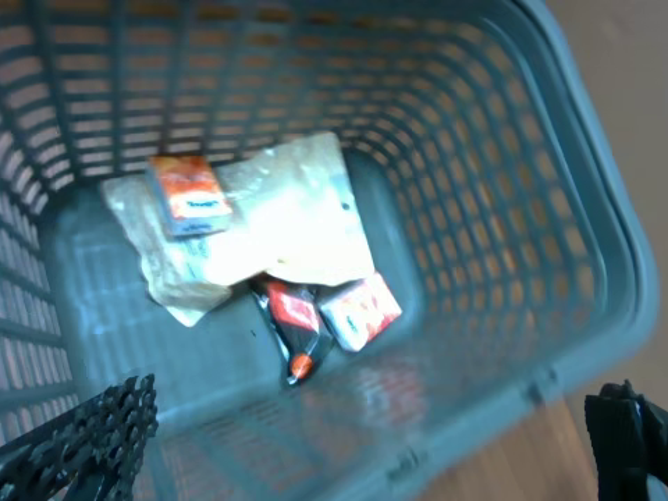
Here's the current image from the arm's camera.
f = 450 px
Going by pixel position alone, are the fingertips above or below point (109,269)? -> The fingertips appear below point (109,269) in the picture.
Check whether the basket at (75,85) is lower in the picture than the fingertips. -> No.
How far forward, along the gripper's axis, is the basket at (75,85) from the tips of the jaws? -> 23.1 cm in the pointing direction.
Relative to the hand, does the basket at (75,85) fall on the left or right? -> Left.
